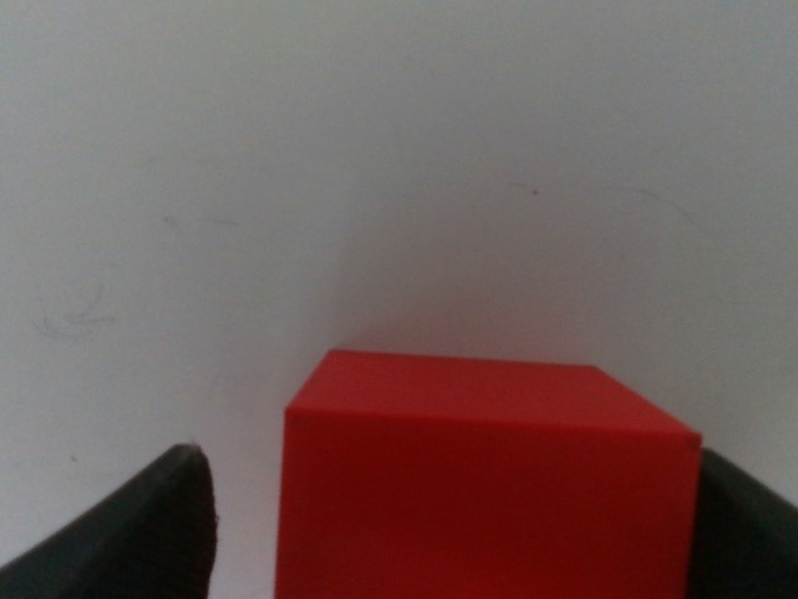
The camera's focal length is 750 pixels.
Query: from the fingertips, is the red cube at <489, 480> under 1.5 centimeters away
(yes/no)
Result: no
